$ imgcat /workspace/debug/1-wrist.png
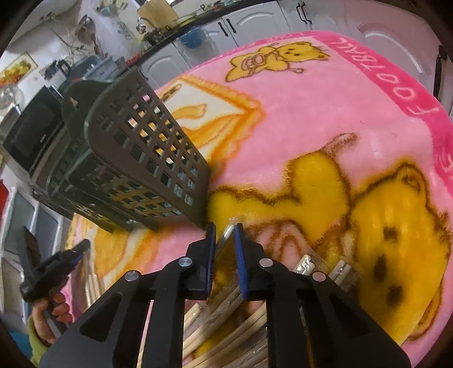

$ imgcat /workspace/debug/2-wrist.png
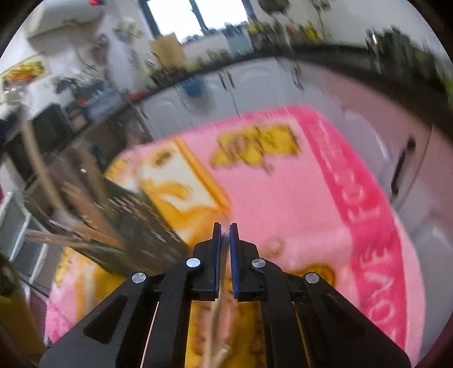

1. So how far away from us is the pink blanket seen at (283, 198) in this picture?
26.6 cm
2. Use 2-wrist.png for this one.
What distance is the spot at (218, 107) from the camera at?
129.7 cm
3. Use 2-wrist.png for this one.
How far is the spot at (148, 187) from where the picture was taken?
41.6 cm
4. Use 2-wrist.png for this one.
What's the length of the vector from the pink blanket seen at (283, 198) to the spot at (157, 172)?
34.1 cm
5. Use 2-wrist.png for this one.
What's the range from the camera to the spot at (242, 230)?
24.8 cm
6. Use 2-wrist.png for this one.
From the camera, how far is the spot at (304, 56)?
47.1 cm
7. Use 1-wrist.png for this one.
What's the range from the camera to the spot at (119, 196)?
11.2 cm
